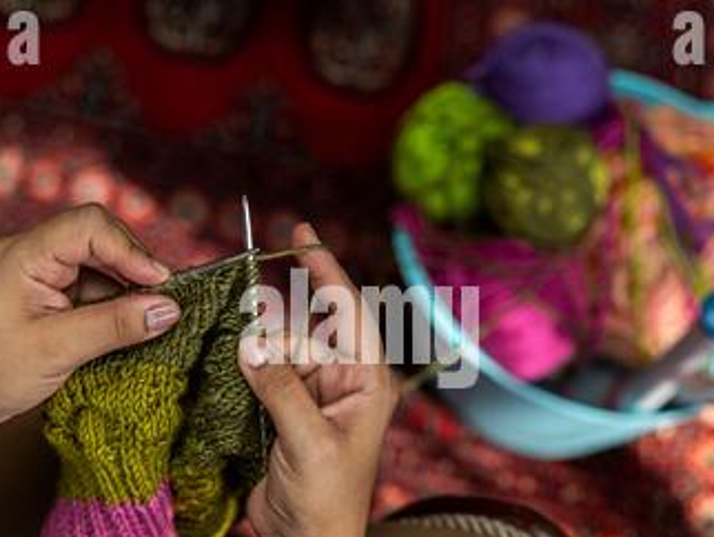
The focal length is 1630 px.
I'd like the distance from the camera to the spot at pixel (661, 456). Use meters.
Roughly 1.37 m.
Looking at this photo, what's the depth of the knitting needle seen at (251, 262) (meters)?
Roughly 0.90 m.
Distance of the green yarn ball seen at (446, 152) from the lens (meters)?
Roughly 1.26 m.
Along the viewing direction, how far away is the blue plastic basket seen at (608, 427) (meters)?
Roughly 1.31 m.
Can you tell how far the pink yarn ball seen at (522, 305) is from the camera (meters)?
Roughly 1.28 m.
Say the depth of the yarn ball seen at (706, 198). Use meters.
Roughly 1.30 m.
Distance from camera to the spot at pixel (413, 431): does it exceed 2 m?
Nope.
